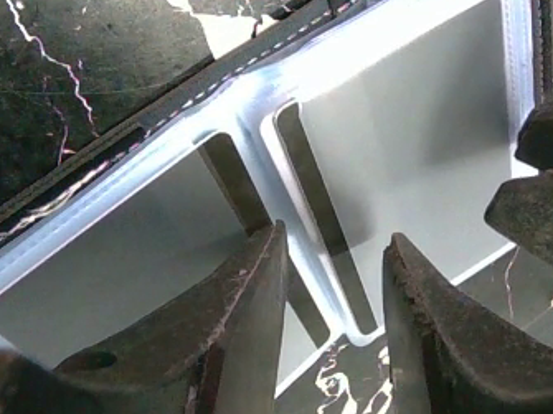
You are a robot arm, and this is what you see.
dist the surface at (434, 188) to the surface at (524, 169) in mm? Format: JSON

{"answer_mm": 34}

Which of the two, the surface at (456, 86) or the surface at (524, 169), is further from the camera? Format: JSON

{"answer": "surface at (524, 169)"}

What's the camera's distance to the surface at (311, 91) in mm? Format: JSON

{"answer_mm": 129}

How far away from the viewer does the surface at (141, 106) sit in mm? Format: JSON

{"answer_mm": 118}

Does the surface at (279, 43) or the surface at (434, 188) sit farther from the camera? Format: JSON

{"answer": "surface at (434, 188)"}

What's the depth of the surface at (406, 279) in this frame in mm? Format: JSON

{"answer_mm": 110}

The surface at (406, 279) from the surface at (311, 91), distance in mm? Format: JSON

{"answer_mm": 43}

